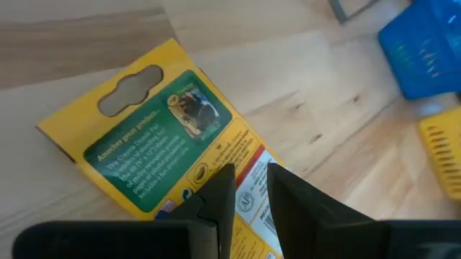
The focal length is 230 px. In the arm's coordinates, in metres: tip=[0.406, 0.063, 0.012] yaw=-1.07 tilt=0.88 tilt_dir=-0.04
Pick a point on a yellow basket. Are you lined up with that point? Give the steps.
Yellow basket: pixel (441, 126)
Going straight down, the gripper lands at: (243, 175)
Gap right in the image ≈ 0.244 m
Gap up in the image ≈ 0.074 m
Image right, in the arm's axes = (cos(yaw), sin(yaw)) = (cos(-1.07), sin(-1.07)) = (0.480, -0.877)
Image up, in the arm's axes = (-sin(yaw), cos(yaw)) = (0.877, 0.480)
Move = gap right × image right + gap up × image up = 0.244 × (0.480, -0.877) + 0.074 × (0.877, 0.480) = (0.182, -0.178) m
Target = tip + move = (0.406, 0.063) + (0.182, -0.178) = (0.588, -0.115) m
Length of the move = √(0.182² + (-0.178)²) = 0.255 m
Lined up (within 0.02 m)? 0.255 ≥ 0.02, so no
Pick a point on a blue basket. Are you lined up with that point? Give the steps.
Blue basket: pixel (420, 38)
Going straight down, the gripper lands at: (243, 175)
Gap right in the image ≈ 0.202 m
Gap up in the image ≈ 0.159 m
Image right, in the arm's axes = (cos(yaw), sin(yaw)) = (cos(-1.07), sin(-1.07)) = (0.480, -0.877)
Image up, in the arm's axes = (-sin(yaw), cos(yaw)) = (0.877, 0.480)
Move = gap right × image right + gap up × image up = 0.202 × (0.480, -0.877) + 0.159 × (0.877, 0.480) = (0.236, -0.101) m
Target = tip + move = (0.406, 0.063) + (0.236, -0.101) = (0.642, -0.038) m
Length of the move = √(0.236² + (-0.101)²) = 0.257 m
Lined up (within 0.02 m)? 0.257 ≥ 0.02, so no
